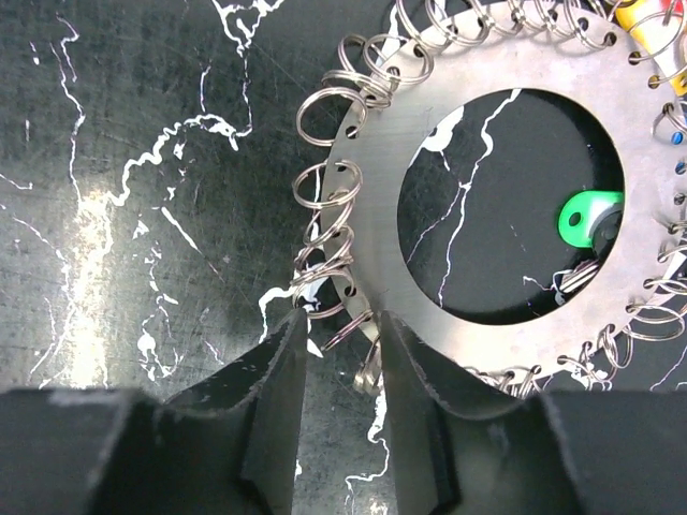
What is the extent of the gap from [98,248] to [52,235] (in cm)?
1.4

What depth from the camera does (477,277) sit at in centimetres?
16.4

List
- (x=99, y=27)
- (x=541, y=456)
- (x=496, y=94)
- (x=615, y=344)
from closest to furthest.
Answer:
(x=541, y=456) → (x=99, y=27) → (x=496, y=94) → (x=615, y=344)

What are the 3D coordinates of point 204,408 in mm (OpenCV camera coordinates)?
(-23, 23, 66)

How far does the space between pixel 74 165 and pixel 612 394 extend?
151 millimetres

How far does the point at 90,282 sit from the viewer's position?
14.2cm

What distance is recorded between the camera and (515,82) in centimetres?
14.3

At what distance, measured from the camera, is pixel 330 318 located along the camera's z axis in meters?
0.16

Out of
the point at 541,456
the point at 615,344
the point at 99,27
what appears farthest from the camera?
the point at 615,344

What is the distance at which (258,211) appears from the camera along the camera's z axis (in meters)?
0.14

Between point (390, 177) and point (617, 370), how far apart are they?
0.454 ft

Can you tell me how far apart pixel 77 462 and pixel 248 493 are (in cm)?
3.7

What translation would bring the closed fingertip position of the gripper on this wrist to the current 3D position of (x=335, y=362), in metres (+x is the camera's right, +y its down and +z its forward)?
(-0.003, 0.020, 0.015)

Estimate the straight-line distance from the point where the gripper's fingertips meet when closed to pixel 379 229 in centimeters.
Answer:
3.4

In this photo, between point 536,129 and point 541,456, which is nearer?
point 541,456

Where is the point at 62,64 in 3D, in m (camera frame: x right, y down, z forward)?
(-0.085, -0.059, 0.124)

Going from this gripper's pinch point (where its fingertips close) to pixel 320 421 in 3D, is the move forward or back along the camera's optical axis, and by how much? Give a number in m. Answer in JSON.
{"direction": "forward", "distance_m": 0.021}

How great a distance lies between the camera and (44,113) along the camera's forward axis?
4.98 inches

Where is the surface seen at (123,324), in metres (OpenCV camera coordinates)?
(-0.079, 0.022, 0.148)

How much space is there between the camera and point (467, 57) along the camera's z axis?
0.14 metres

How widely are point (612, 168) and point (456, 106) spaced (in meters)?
0.07

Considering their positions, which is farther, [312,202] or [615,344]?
[615,344]

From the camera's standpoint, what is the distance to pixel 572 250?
16.7cm

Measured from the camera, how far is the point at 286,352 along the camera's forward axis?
101 mm

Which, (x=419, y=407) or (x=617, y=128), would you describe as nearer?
(x=419, y=407)

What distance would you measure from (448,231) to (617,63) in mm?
81

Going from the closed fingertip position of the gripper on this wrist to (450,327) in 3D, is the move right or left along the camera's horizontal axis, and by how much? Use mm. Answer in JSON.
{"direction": "right", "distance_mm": 42}
